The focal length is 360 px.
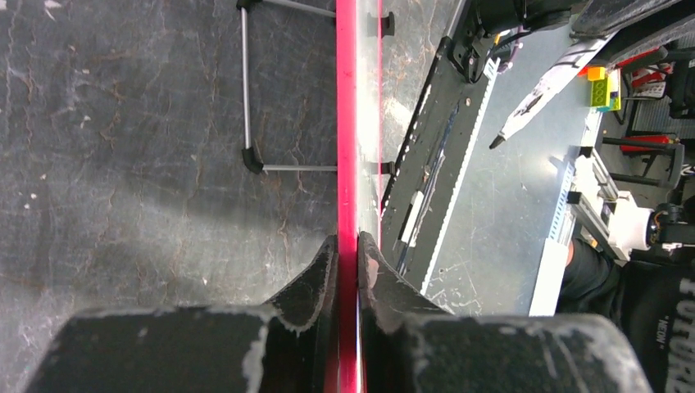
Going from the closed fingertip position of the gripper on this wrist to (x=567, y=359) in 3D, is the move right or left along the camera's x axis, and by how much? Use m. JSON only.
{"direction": "right", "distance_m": 0.022}

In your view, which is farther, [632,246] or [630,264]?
[630,264]

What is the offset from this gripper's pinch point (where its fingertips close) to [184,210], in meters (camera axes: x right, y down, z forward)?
(-0.135, -0.008, 0.139)

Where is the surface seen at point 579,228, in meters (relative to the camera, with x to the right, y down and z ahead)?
(0.544, 0.073, 0.845)

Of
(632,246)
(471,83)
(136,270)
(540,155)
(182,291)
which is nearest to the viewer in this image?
(136,270)

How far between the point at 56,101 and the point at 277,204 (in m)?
0.178

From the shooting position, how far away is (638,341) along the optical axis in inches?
38.27

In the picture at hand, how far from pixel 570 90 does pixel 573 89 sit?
0.020 m

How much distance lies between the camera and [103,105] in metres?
0.248

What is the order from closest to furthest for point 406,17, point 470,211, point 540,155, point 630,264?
point 406,17
point 470,211
point 540,155
point 630,264

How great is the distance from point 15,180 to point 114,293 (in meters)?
0.098

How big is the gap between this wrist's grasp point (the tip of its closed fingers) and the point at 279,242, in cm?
20.9

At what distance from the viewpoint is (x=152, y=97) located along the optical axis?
0.266 m

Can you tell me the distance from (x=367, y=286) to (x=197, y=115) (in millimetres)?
253

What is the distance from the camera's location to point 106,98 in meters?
0.249

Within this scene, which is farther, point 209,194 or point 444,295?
point 444,295

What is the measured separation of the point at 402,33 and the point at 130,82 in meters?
0.300

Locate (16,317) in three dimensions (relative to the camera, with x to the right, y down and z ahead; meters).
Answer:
(-0.219, 0.078, 0.229)

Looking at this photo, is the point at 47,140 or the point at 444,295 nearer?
the point at 47,140

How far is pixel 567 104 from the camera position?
0.741 metres

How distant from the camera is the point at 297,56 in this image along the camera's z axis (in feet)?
1.115

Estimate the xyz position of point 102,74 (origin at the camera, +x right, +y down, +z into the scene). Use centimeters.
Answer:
(-17.6, -8.7, 24.6)

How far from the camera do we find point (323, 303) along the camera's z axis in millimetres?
80

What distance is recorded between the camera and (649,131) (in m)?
3.557

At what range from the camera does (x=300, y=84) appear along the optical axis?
344 millimetres

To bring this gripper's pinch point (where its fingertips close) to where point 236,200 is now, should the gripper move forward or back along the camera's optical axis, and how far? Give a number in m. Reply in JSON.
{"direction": "forward", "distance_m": 0.165}

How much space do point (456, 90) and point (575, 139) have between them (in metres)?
0.450
